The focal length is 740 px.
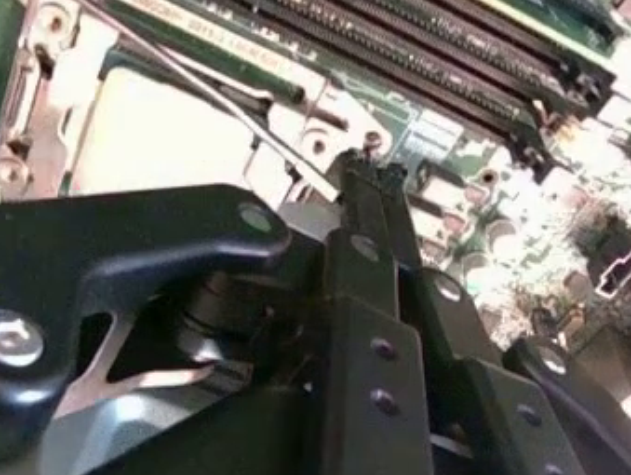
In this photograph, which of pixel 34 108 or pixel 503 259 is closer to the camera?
pixel 34 108

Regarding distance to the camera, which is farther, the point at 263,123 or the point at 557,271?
the point at 557,271

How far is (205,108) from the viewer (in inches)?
7.08

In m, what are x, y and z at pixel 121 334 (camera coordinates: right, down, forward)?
(-0.026, 0.013, 0.099)

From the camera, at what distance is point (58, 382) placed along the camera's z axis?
71 millimetres

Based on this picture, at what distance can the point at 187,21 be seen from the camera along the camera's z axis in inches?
6.85

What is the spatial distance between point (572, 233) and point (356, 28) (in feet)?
0.272

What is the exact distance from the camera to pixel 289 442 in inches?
3.18

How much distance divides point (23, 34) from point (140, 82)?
3.0 centimetres

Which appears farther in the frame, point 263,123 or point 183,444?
point 263,123

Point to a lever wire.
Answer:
(235, 108)

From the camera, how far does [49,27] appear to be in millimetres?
173

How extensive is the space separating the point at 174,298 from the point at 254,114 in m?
0.085

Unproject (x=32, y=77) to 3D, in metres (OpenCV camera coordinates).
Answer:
(-0.070, -0.039, 0.180)

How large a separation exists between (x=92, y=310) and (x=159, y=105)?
10.0 cm

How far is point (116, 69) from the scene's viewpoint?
0.575 feet

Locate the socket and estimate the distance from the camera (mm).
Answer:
[138,120], 182 mm

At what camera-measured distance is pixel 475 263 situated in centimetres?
20.3

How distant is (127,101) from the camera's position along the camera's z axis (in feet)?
0.589
